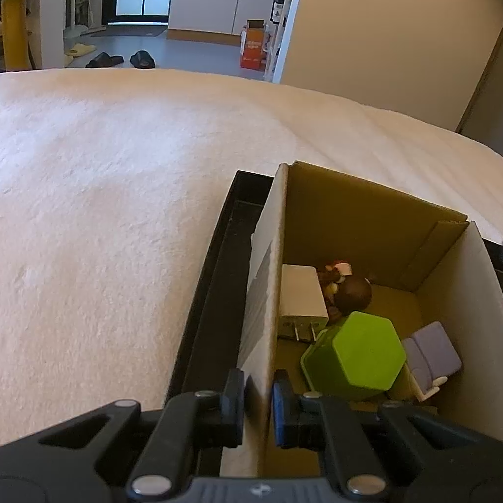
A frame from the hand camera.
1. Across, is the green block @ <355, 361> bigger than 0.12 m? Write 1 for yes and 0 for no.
0
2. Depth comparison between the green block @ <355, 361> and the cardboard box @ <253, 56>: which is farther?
the cardboard box
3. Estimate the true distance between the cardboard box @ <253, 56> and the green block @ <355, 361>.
226.1 cm
